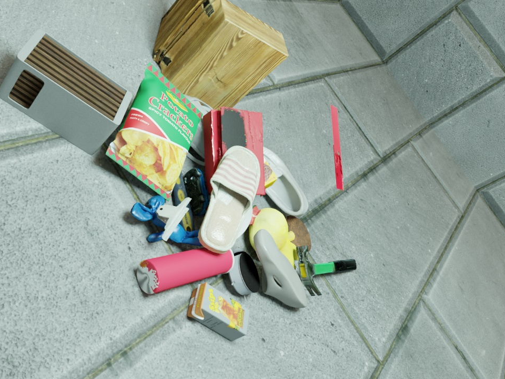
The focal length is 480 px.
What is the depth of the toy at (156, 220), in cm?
104.7
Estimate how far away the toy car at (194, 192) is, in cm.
116.1
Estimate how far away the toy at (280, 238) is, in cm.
123.3
